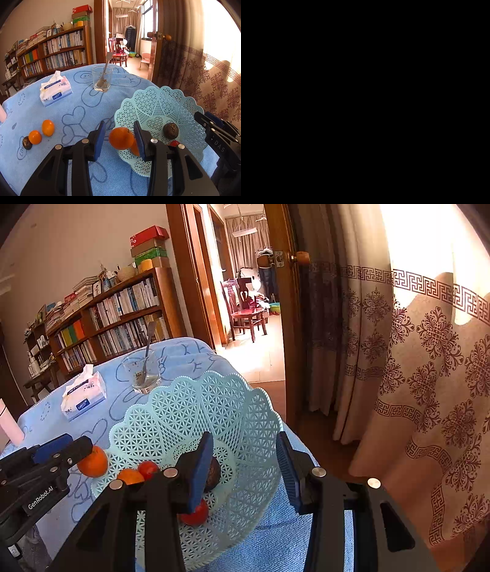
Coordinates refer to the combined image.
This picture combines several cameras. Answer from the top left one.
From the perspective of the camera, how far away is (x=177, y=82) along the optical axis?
2.357 ft

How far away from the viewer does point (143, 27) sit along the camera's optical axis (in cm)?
316.9

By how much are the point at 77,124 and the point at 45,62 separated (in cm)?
150.9

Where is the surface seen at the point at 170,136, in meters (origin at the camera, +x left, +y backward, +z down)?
(-0.111, -0.168, 0.081)

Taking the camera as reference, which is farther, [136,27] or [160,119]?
[136,27]

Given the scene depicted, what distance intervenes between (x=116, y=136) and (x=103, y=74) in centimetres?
21.2

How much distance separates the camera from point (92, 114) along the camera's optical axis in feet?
0.798

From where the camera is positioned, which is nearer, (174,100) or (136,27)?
(174,100)

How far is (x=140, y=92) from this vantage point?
8.95 inches

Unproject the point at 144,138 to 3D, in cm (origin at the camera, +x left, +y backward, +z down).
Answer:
(-2.4, -8.2, 3.8)

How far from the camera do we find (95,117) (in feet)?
0.778

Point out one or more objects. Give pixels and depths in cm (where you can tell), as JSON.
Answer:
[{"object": "dark brown fruit", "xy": [171, 131], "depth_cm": 17.0}, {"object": "pink bottle", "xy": [2, 114]}, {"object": "tissue pack", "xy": [55, 90], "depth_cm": 26.2}, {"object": "pale green lattice basket", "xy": [158, 93], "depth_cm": 23.3}, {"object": "spoon", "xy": [100, 80], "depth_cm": 29.9}, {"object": "red fruit", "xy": [173, 143], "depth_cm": 15.0}]

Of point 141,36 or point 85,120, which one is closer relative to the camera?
point 85,120

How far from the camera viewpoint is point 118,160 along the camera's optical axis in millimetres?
155

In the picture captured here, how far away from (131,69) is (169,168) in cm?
269.5

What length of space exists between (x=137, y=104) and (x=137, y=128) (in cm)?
13.0

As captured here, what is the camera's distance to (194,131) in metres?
0.155

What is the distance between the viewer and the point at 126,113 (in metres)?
0.207
